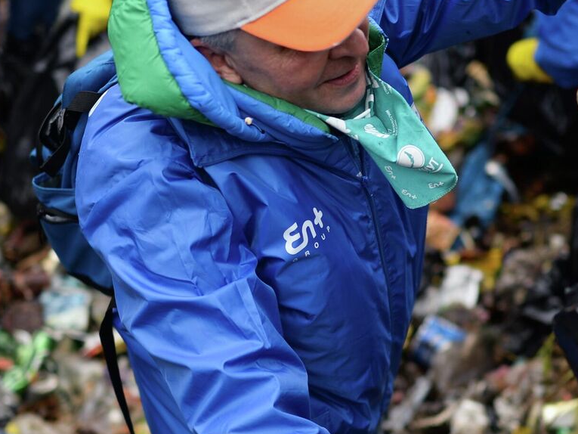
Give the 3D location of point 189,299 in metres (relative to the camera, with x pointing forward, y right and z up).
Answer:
(1.62, -0.15, -0.12)

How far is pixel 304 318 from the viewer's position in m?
1.89

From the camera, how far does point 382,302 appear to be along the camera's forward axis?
2.02m

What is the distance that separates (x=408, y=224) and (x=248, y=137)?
501 mm

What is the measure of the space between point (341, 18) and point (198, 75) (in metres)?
0.25

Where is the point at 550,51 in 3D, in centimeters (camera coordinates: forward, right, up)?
(345, 84, 53)

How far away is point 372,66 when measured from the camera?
6.42 feet

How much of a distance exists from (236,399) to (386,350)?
0.59m

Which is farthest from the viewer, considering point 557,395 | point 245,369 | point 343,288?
point 557,395

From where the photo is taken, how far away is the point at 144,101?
1.72m

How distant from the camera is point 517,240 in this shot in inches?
171

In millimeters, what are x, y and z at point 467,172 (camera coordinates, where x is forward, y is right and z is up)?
(4544, 755, 187)

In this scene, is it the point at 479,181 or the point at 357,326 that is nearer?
the point at 357,326

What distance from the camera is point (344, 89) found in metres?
1.86

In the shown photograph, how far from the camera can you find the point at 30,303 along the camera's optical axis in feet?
13.7

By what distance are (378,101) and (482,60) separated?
3030 millimetres

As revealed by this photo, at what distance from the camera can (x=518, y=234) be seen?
439 cm

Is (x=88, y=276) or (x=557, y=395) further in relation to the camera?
(x=557, y=395)

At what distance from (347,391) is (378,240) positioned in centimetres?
31

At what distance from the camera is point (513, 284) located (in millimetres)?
3925

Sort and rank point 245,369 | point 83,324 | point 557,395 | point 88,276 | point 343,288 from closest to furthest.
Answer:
1. point 245,369
2. point 343,288
3. point 88,276
4. point 557,395
5. point 83,324

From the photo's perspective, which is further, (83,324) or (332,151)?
(83,324)

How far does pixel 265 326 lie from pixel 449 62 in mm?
3464
